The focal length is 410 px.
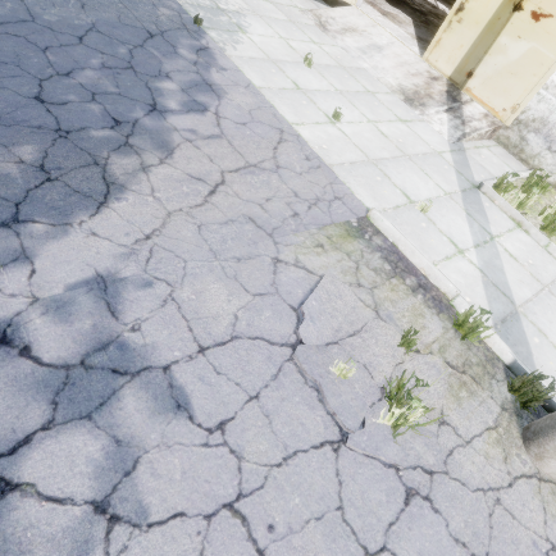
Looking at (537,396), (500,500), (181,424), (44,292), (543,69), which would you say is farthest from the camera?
(543,69)

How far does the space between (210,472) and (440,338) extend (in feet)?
9.07

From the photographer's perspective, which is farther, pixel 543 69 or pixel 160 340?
pixel 543 69

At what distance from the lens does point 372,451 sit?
325 cm

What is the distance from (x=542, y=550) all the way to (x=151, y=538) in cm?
298

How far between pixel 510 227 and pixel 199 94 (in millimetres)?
5396

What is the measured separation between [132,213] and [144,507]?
8.19 ft

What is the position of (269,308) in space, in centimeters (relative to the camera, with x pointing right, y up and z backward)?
(-7, -27, -383)

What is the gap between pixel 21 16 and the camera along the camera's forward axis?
5.37 meters

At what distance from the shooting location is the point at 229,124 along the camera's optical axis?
5.55m

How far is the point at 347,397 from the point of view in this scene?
350 cm

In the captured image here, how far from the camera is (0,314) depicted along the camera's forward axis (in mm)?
2937

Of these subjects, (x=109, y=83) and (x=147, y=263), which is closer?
(x=147, y=263)

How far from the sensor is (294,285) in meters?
4.12

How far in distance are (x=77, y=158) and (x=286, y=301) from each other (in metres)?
2.56

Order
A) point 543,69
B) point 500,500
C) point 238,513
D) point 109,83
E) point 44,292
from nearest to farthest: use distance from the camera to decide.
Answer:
point 238,513
point 44,292
point 500,500
point 109,83
point 543,69

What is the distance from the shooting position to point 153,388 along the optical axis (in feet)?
9.85

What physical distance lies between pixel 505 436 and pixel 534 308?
2.28 meters

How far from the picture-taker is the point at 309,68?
7925mm

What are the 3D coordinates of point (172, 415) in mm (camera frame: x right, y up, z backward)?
(-731, -944, -2938)

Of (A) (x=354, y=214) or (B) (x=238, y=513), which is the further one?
(A) (x=354, y=214)

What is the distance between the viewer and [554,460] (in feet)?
12.0

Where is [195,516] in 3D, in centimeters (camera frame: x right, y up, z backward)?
(-50, -145, -263)
